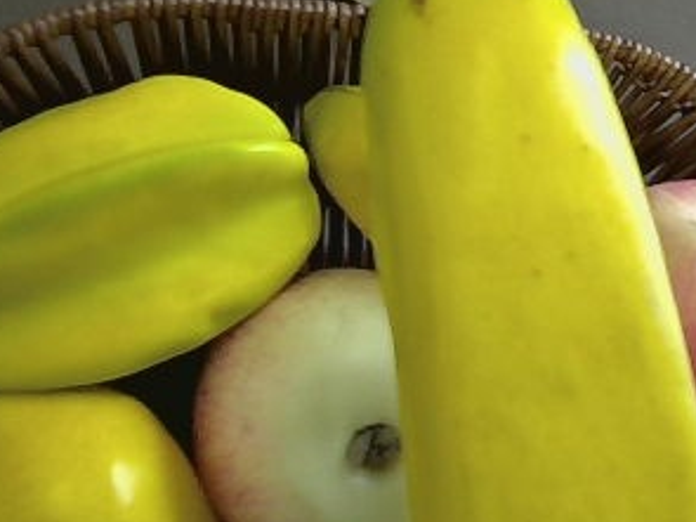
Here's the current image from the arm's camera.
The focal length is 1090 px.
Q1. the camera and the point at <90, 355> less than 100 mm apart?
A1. No.

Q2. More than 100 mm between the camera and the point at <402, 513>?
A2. Yes.

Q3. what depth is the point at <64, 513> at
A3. The point at <64, 513> sits about 250 mm away.

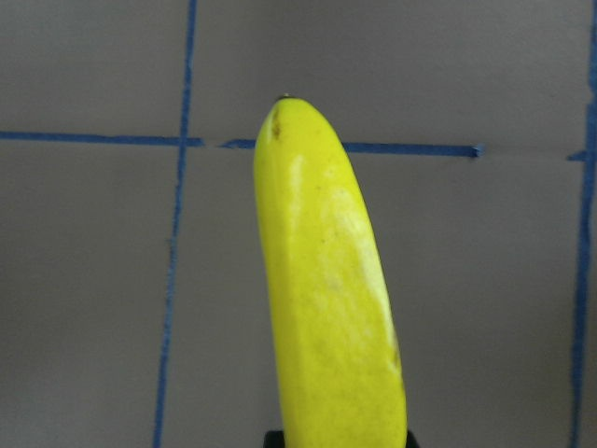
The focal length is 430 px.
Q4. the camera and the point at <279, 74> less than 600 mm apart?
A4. Yes.

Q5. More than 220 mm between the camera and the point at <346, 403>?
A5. No.

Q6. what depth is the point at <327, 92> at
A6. The point at <327, 92> sits about 437 mm away.

